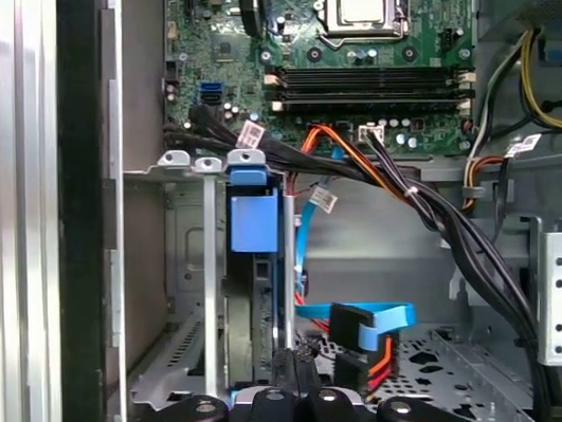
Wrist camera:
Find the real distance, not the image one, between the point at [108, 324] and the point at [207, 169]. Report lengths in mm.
My estimate is 83 millimetres.
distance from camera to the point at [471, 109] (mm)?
About 334 millimetres.
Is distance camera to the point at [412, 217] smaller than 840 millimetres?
yep
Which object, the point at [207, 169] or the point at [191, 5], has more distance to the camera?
Farther: the point at [191, 5]
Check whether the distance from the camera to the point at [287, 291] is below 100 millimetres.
nope
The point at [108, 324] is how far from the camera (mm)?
It's about 187 millimetres away.
